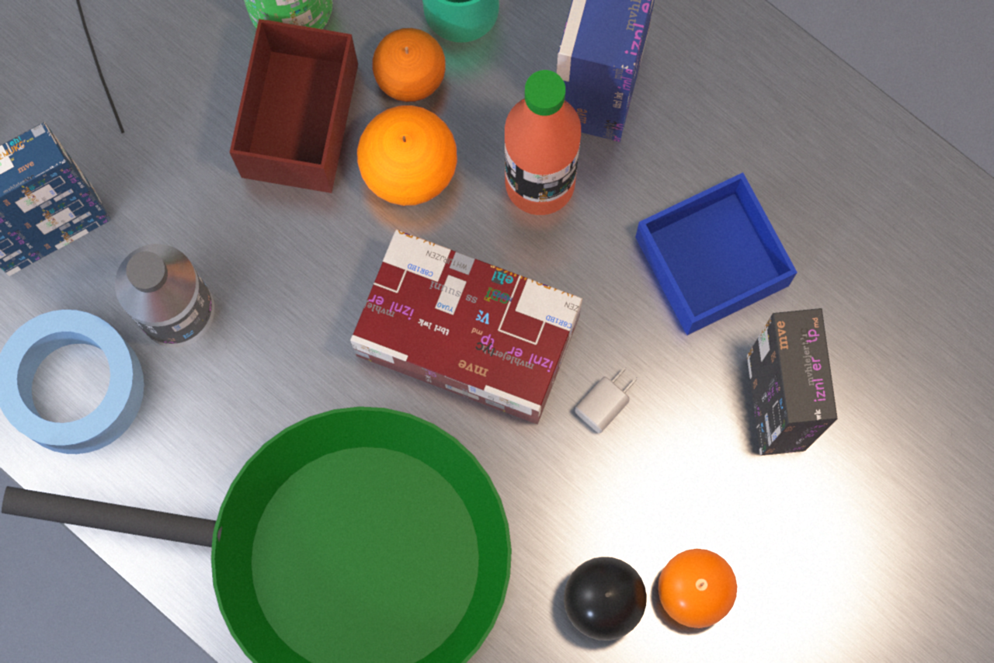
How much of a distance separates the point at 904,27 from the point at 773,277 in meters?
1.173

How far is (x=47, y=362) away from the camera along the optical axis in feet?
5.143

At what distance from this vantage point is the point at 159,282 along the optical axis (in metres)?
1.443

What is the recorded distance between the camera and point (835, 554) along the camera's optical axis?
1528 mm

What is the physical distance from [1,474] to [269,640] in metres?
1.114

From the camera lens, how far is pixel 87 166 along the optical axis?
5.265ft

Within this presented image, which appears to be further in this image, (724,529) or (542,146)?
(724,529)

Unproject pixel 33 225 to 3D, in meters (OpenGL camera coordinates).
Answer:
(-0.376, 0.086, -1.511)

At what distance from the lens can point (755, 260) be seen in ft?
5.182

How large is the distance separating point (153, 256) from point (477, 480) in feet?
1.031

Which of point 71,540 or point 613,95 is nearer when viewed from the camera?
point 613,95

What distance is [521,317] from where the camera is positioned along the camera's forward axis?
1.507 m

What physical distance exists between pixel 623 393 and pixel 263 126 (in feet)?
1.276

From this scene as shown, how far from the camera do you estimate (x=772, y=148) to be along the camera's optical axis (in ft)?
5.262

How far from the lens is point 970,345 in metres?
1.565

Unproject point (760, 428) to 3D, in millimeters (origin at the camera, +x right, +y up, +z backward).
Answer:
(216, -80, -1529)

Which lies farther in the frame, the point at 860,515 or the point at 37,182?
the point at 860,515
